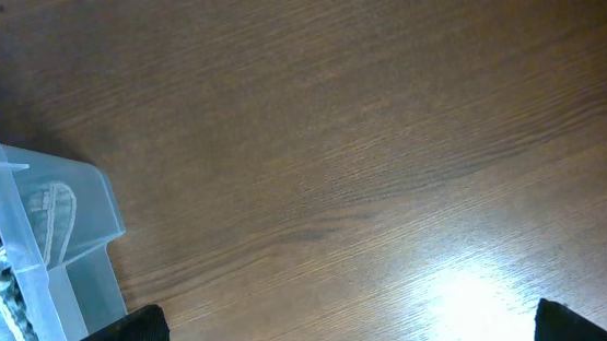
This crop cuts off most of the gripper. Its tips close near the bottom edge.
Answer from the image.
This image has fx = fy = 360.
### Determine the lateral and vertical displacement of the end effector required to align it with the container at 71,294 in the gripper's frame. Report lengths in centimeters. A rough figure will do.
left 16, down 7

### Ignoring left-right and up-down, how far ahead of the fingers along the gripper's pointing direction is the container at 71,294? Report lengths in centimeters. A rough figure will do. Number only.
9

